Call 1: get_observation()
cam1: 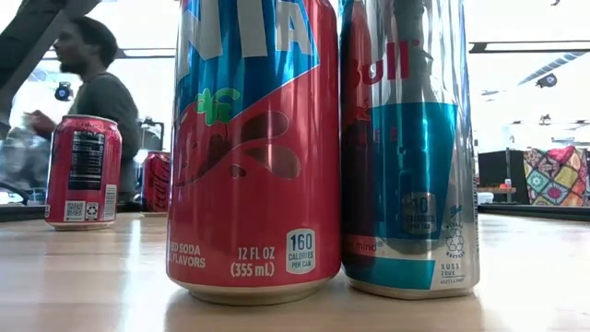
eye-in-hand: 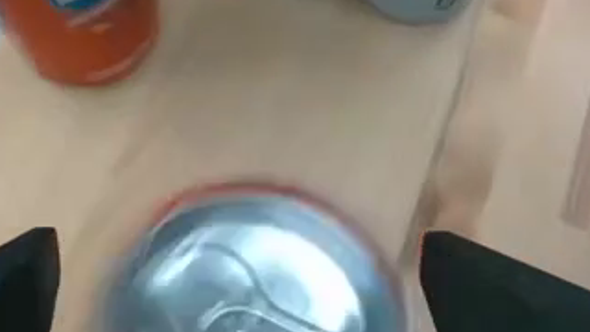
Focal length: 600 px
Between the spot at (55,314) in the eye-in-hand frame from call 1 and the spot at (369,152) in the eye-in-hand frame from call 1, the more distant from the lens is the spot at (369,152) in the eye-in-hand frame from call 1.
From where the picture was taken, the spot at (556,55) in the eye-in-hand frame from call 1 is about 44.5 centimetres away.
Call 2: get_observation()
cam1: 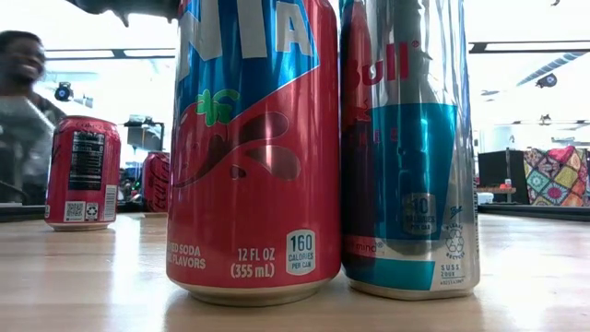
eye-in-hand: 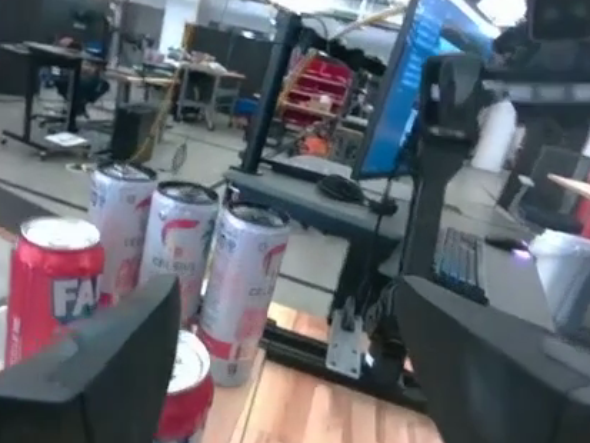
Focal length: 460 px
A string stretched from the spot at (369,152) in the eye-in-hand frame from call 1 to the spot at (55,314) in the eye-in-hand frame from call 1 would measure 14.0 centimetres.
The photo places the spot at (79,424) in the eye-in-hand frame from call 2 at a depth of 5.5 centimetres.
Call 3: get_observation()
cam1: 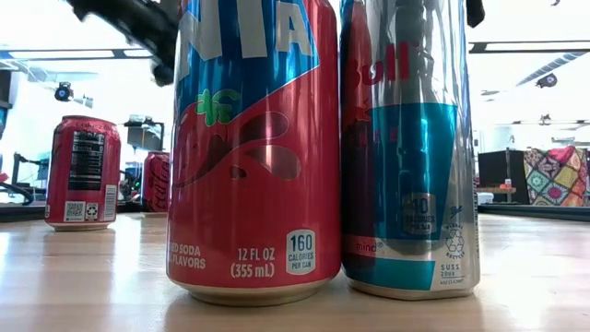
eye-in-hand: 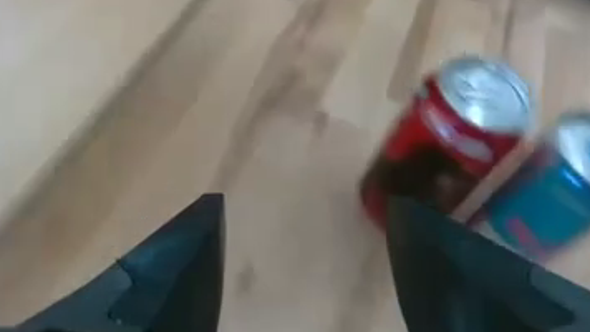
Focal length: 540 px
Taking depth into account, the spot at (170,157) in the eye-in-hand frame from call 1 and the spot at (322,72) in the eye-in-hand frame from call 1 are 7.4 centimetres apart.
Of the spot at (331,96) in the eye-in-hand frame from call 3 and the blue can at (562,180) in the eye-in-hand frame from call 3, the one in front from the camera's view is the blue can at (562,180) in the eye-in-hand frame from call 3.
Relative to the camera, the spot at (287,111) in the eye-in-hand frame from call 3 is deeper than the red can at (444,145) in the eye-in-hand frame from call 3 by 12.6 centimetres.
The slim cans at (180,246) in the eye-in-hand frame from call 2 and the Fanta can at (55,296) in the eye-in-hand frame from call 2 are 10.3 centimetres apart.
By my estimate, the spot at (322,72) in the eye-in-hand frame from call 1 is 26.0 centimetres from the camera.
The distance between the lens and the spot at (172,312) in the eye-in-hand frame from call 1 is 19.0 centimetres.
